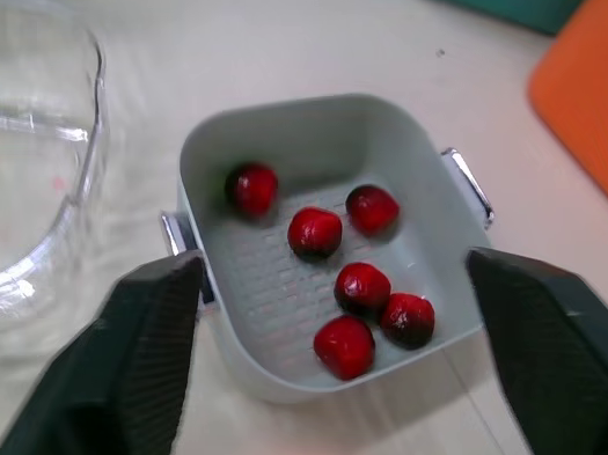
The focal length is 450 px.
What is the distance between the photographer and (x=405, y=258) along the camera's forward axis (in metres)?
0.281

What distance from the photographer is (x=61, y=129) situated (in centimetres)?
26.3

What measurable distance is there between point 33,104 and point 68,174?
0.053 m

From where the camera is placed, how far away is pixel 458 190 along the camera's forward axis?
9.54 inches

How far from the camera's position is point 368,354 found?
0.744ft

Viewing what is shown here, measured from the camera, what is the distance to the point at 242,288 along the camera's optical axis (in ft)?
0.801

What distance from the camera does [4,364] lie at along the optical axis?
19.8 cm

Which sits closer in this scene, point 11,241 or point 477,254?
point 477,254

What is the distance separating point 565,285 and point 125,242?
212mm

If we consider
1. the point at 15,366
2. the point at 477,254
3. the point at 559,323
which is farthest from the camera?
the point at 15,366

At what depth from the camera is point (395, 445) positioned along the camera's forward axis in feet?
0.750

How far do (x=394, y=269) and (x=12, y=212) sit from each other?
8.48 inches

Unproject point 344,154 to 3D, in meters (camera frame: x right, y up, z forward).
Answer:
(0.025, 0.045, 0.281)

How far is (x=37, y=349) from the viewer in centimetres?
20.3

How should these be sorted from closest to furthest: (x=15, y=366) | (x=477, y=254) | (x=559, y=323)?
(x=559, y=323)
(x=477, y=254)
(x=15, y=366)

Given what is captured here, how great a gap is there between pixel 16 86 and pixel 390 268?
0.249 metres

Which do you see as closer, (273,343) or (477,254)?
(477,254)

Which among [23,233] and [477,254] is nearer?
[477,254]

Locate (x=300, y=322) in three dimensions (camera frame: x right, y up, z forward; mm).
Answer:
(-2, -51, 244)

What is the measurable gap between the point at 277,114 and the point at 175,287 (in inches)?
6.75

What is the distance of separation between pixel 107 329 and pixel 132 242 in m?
0.182

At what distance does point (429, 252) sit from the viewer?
0.271 meters

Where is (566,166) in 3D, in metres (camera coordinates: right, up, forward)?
(0.217, 0.051, 0.371)
